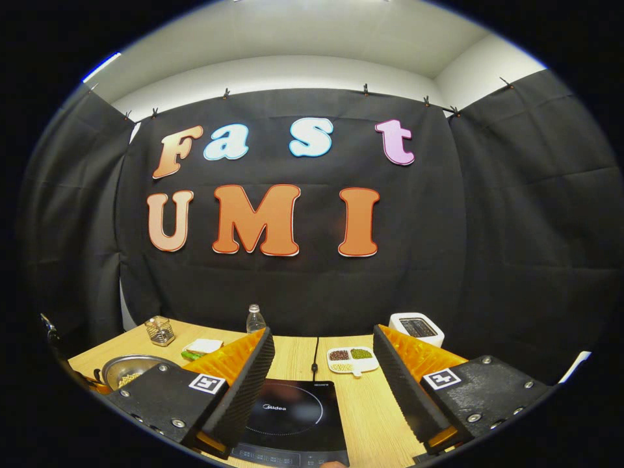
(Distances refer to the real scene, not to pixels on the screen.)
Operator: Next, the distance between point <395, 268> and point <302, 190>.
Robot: I'd say 51.6 centimeters.
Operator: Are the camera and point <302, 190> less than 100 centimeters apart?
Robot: Yep
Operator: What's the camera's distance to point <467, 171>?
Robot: It's about 79.2 centimeters away.
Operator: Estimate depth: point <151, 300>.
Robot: Maybe 77.1 centimeters.
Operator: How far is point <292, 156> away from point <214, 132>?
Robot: Estimated: 42.9 centimeters.
